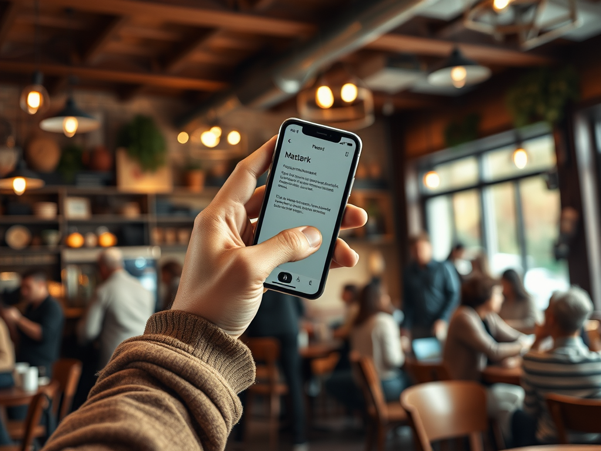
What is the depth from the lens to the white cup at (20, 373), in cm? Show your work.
Edge pixels: (23, 362), (17, 386)
Real size across the line of sight ≈ 16.3 cm
Size in the image = √((23 − 17)² + (386 − 362)²) = 25 px
Focal length ≈ 560 px
Depth = focal length × real size ÷ size in the image = 560 × 16.3 ÷ 25 = 365.1 cm
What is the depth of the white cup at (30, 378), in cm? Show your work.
Edge pixels: (30, 366), (30, 391)
Real size across the line of sight ≈ 15.8 cm
Size in the image = 391 − 366 = 25 px
Depth = focal length × real size ÷ size in the image = 560 × 15.8 ÷ 25 = 353.9 cm
